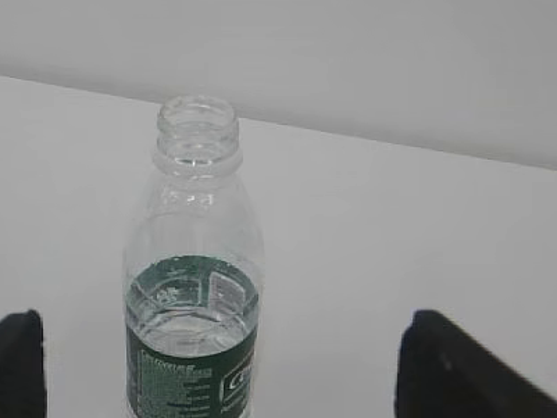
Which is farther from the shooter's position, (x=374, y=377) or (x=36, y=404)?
(x=374, y=377)

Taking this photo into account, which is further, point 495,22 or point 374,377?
point 495,22

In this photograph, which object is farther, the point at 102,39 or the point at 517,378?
the point at 102,39

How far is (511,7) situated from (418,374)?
0.463 metres

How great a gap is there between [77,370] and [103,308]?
45mm

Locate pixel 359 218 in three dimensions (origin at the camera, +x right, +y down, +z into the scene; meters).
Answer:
(0.057, 0.007, 0.491)

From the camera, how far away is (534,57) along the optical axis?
0.537 metres

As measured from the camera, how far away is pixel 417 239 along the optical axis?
0.480 metres

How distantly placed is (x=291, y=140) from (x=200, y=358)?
315 mm

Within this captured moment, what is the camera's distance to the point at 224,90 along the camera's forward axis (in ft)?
1.950

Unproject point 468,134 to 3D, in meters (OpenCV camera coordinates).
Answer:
(0.159, -0.063, 0.586)

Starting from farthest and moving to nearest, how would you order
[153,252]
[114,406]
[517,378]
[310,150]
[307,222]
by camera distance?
1. [310,150]
2. [307,222]
3. [114,406]
4. [153,252]
5. [517,378]

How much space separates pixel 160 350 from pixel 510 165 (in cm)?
38.7

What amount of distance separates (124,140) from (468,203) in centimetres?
26.9

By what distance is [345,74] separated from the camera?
56.8 cm

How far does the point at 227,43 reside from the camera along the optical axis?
1.858ft

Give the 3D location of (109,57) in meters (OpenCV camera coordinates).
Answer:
(-0.150, -0.134, 0.591)

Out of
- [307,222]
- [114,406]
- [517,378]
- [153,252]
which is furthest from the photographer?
[307,222]

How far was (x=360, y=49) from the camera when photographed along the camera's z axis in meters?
0.553

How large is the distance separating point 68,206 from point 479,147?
1.129ft

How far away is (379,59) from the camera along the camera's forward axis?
55.5 cm

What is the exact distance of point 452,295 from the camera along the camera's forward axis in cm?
43.8

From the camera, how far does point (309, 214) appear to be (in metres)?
0.489
